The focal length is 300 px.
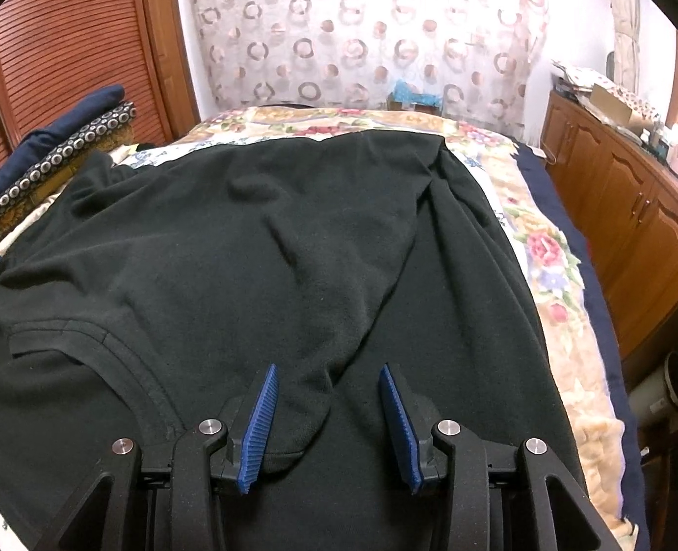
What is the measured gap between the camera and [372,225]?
0.558ft

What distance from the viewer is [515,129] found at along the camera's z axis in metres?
1.593

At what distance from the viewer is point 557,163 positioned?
1422 millimetres

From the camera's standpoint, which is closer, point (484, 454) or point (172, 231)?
point (484, 454)

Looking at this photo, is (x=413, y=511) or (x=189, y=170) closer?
(x=413, y=511)

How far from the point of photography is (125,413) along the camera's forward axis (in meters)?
0.106

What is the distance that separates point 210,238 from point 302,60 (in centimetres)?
202.5

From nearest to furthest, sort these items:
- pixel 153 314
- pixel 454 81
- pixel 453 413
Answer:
pixel 453 413 → pixel 153 314 → pixel 454 81

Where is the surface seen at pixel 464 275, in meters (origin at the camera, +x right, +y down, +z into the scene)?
(0.066, -0.001, 0.149)

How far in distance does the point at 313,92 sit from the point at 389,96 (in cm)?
51.1

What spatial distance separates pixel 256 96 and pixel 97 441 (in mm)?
2287

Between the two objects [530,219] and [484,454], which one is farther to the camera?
[530,219]

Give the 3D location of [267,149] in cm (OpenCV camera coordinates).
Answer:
(-5.5, -9.9, 21.8)

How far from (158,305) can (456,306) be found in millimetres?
156

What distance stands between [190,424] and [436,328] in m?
0.117

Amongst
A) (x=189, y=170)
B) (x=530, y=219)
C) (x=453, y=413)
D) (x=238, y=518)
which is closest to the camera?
(x=238, y=518)

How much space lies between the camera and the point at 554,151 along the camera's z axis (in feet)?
4.737

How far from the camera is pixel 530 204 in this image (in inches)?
28.80

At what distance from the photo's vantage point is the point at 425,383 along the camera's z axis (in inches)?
4.62

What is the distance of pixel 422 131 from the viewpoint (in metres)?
1.063

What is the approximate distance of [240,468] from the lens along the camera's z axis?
2.40 inches

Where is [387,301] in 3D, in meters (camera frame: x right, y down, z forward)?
(0.024, 0.013, 0.149)

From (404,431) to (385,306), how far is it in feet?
0.248
